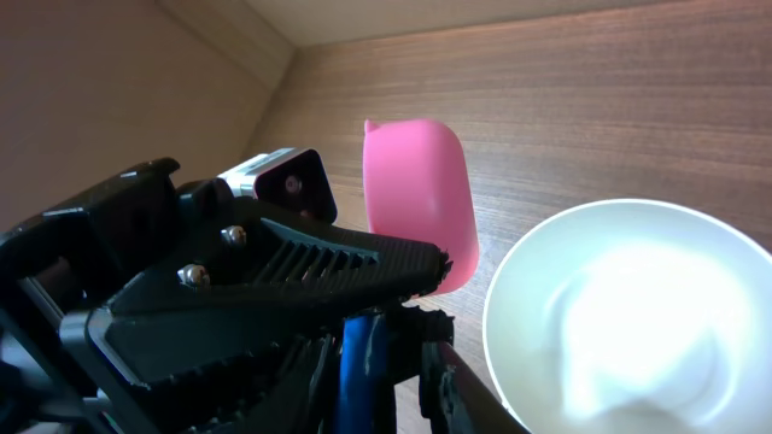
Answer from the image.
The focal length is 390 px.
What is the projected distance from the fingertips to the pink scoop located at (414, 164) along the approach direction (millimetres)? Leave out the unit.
52
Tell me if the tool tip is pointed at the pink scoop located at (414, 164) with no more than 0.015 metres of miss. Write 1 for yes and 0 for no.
0
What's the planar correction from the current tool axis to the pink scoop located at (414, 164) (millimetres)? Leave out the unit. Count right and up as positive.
(10, 33)
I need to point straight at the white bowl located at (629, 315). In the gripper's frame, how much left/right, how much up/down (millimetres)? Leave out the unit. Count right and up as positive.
(182, -115)
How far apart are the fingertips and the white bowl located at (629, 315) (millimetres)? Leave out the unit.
269
